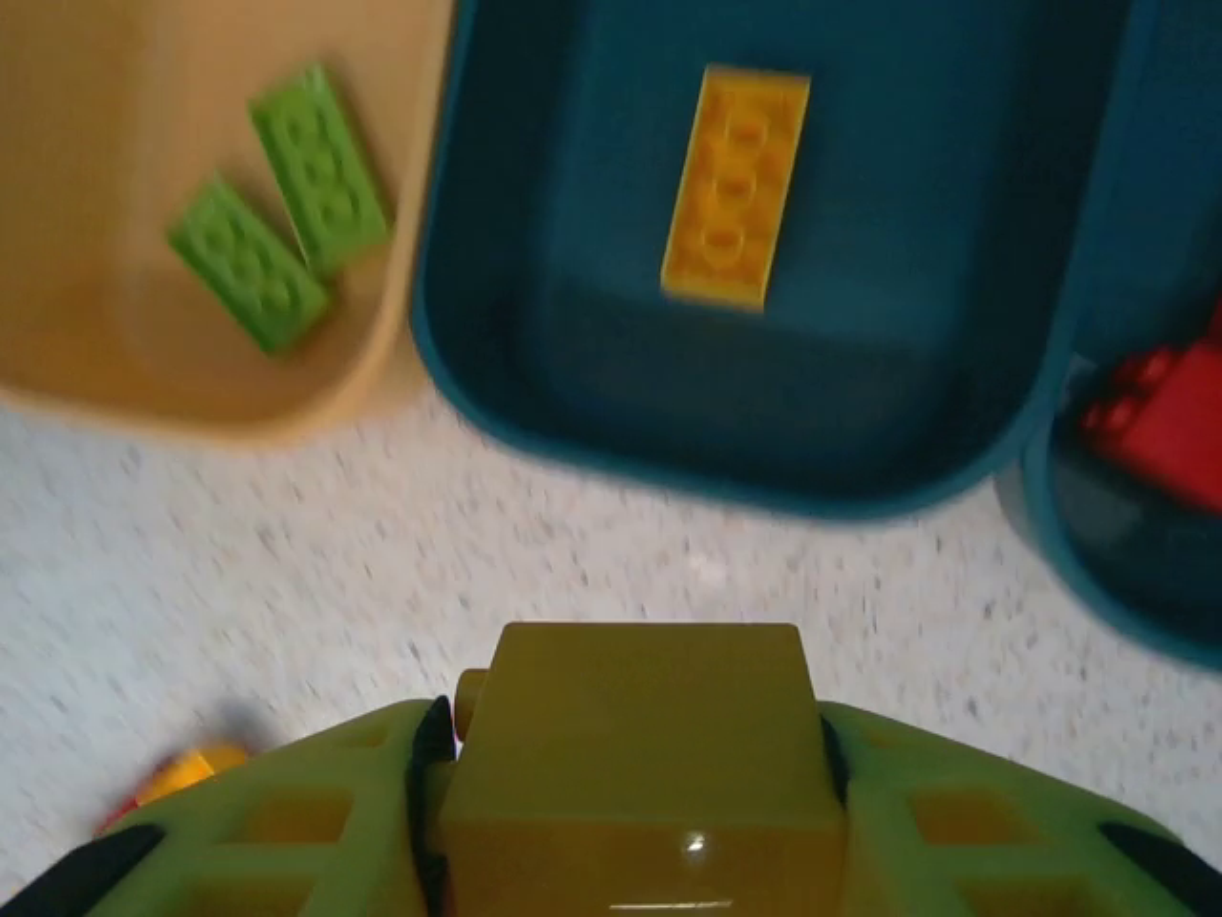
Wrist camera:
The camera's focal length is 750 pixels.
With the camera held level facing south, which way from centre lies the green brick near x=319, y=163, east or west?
East.

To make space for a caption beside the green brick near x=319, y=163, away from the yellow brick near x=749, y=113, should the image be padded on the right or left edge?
Left.

